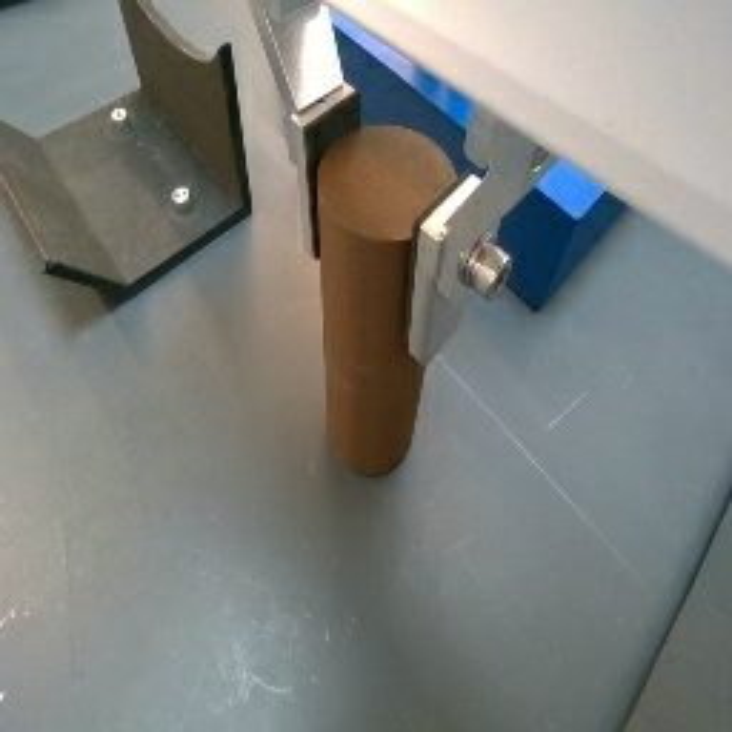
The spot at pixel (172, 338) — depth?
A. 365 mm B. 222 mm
B
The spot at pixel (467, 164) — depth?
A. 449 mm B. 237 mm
B
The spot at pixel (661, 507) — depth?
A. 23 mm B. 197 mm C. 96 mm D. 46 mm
B
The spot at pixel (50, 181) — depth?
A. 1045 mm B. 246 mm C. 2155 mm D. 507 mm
B
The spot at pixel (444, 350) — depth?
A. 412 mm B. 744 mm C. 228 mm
C
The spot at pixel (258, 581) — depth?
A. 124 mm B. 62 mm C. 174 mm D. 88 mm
C
